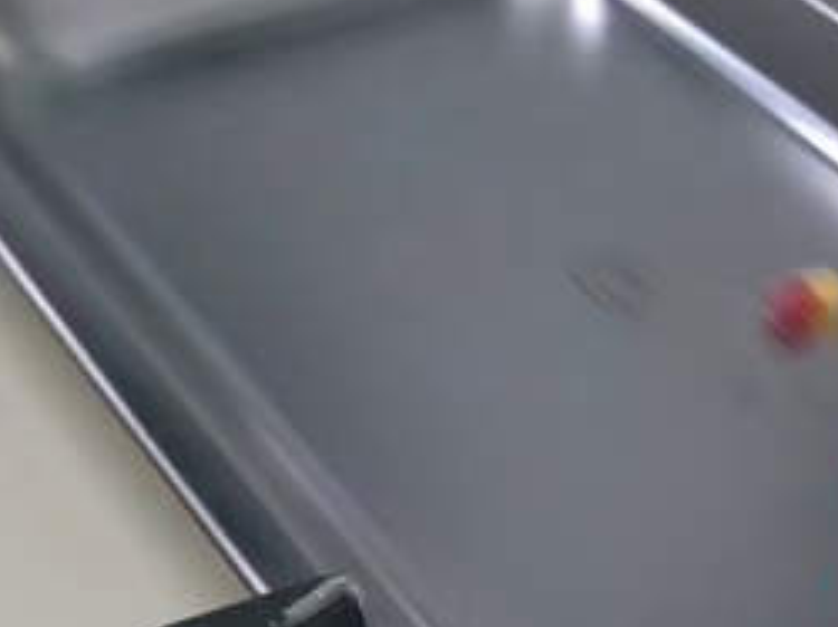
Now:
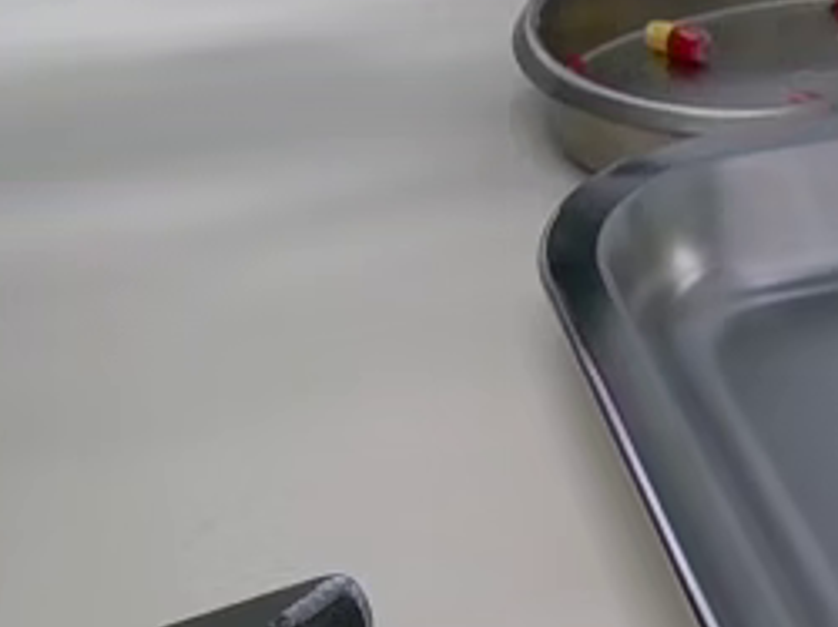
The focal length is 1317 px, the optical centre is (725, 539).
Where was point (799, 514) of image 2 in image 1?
[134, 239]
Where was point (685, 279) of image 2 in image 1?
out of view
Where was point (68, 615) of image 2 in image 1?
out of view
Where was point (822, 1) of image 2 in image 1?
out of view
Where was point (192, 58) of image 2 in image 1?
out of view
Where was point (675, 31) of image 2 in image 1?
out of view
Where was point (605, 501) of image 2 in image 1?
out of view
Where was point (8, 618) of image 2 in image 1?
out of view
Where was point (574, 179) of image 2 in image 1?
out of view
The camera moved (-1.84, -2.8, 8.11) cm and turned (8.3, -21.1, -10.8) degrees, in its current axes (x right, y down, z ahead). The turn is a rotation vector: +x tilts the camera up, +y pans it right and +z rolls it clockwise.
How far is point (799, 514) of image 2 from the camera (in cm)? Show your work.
Match in image 1: (134, 239)
Lens distortion: small
Without the rotation = (134, 239) rotated by (-8.3, 21.1, 10.8) degrees = (701, 400)
Shift in y = 400 − 514 = -114 px
Pixels from centre = 400 − 539 = -139 px
Depth = (focal length × move down − pixels from centre × move ahead) / shift = (1317 × (-2.8) − (-139) × 8.11) / (-114) = (-3687.6 − (-1127.29)) / (-114) = -2560.31 / (-114) = 22.5 cm
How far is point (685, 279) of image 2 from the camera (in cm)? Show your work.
Match in image 1: out of view, so can't triangulate
Depth ≈ 25.7 cm
